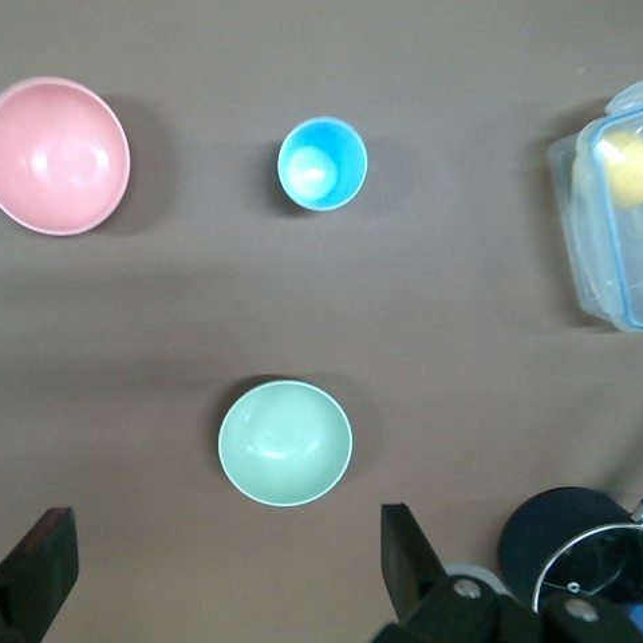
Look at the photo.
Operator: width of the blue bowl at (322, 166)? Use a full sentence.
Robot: The real-world width of the blue bowl at (322, 166) is close to 8.1 centimetres.
